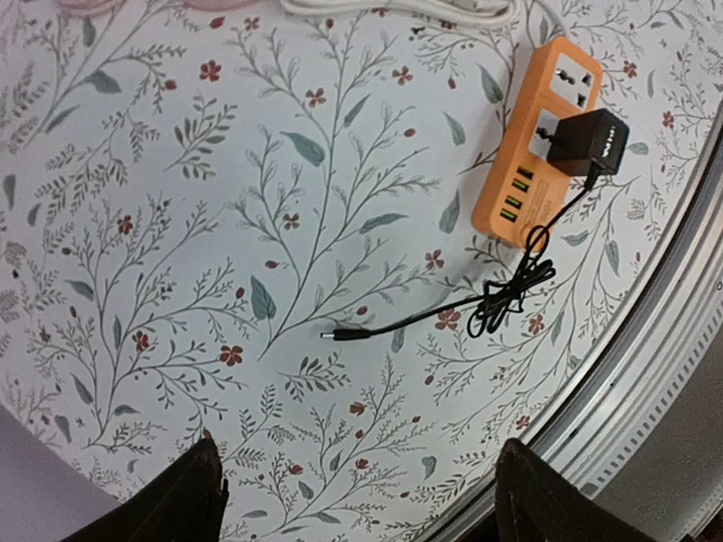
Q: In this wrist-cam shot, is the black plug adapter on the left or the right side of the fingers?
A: right
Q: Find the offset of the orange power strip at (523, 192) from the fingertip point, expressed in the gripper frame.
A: right: 0.108 metres, up: 0.032 metres and forward: 0.171 metres
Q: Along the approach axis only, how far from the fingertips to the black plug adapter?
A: 0.138 metres
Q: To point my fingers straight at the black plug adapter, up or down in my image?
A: up
